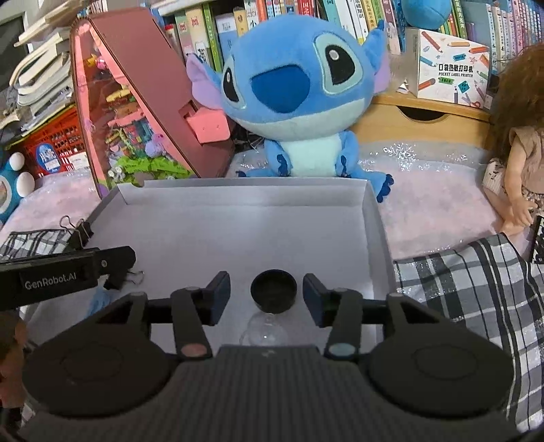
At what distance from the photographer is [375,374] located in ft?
0.148

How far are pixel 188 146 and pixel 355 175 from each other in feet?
0.573

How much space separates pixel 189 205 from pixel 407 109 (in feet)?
0.974

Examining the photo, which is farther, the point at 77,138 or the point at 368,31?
the point at 77,138

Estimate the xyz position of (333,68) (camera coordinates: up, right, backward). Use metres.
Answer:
(0.115, 0.049, -0.168)

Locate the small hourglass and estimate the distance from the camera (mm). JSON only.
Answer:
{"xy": [273, 299], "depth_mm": 179}

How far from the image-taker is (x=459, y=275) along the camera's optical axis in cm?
15.8

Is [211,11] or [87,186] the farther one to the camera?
[87,186]

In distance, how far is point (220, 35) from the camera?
0.957ft

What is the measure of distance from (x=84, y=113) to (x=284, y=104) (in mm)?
230

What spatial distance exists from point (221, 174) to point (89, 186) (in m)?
0.248

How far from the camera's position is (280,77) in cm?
17.5

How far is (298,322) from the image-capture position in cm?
16.9

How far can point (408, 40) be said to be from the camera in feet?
0.789

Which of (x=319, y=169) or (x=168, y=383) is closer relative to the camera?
(x=168, y=383)

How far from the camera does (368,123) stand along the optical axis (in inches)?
11.56

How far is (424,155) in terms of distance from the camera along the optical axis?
0.282 metres

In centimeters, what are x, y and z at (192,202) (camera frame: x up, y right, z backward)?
(1.6, -8.4, -26.8)
